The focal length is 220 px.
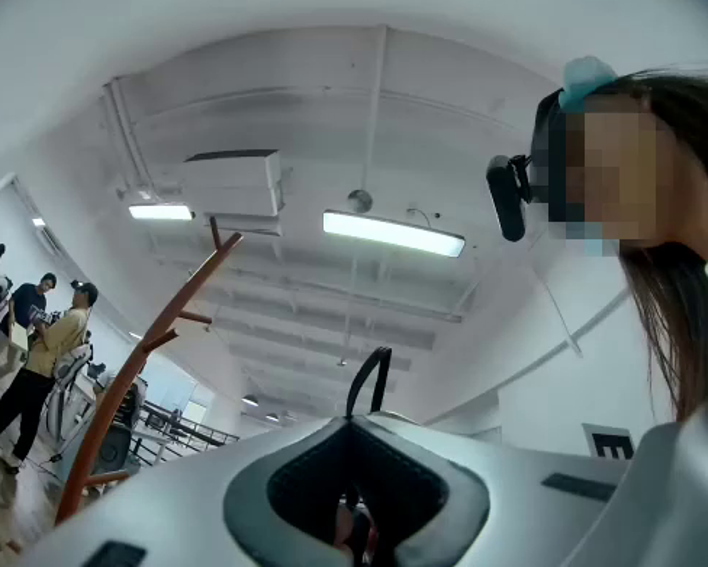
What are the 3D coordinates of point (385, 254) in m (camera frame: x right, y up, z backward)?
(0.365, 0.343, -2.567)

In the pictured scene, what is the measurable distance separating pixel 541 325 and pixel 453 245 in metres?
1.082

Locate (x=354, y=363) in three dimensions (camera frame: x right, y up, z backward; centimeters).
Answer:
(2.8, -178.5, -466.8)

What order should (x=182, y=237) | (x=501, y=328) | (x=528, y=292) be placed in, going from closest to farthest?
(x=528, y=292) < (x=501, y=328) < (x=182, y=237)

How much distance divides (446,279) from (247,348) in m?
4.935

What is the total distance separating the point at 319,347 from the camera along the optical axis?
4525 mm

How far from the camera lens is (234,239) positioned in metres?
0.607

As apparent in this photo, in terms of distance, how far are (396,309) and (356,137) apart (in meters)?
2.242

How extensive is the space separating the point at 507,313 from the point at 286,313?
3.494 meters

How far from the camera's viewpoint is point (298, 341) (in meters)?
4.588

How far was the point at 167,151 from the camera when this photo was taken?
1.899 meters

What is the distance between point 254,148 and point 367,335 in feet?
10.818

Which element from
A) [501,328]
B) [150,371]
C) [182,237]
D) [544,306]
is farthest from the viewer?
[150,371]

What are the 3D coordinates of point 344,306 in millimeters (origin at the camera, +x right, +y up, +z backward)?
(-156, -385, -3625)

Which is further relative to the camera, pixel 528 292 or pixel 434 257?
pixel 434 257

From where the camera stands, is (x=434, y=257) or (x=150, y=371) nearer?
(x=434, y=257)

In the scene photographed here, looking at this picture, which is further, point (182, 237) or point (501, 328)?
point (182, 237)

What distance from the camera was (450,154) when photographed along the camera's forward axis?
1.699 meters

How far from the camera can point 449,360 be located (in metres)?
3.255

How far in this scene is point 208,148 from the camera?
191.0 centimetres

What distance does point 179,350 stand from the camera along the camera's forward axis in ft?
13.243

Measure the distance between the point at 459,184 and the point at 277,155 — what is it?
5.181 ft

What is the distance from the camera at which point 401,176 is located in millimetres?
1922
